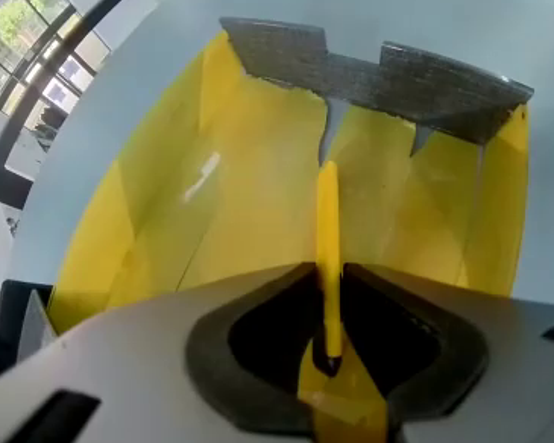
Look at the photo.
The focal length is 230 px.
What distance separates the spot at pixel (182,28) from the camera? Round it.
Approx. 8 in
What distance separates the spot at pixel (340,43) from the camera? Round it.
Approx. 6 in
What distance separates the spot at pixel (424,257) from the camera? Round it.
Approx. 5 in
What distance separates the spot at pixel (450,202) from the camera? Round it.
Approx. 4 in
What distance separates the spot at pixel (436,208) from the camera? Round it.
Approx. 4 in
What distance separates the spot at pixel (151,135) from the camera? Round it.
Approx. 5 in
